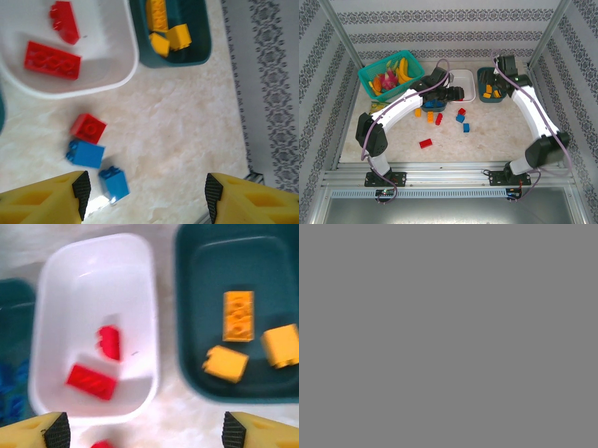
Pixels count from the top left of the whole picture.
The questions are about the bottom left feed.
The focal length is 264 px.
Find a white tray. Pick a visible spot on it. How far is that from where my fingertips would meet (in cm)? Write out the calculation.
Where the fingertips would meet: pixel (147, 425), depth ≈ 9.3 cm
White tray: pixel (91, 270), depth ≈ 41.5 cm
Forward = object depth − fingertip depth = 41.5 − 9.3 = 32.2 cm
Right of the fingertips ≈ -8.6 cm
Down from the fingertips ≈ -12.4 cm
Straight-line distance = √(forward² + right² + down²) = √(32.2² + (-8.6)² + (-12.4)²) = 35.6 cm
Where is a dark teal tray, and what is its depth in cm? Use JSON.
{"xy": [252, 237], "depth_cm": 37.1}
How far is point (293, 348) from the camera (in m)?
0.29
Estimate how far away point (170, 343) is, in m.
0.36
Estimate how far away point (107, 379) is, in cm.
34.7
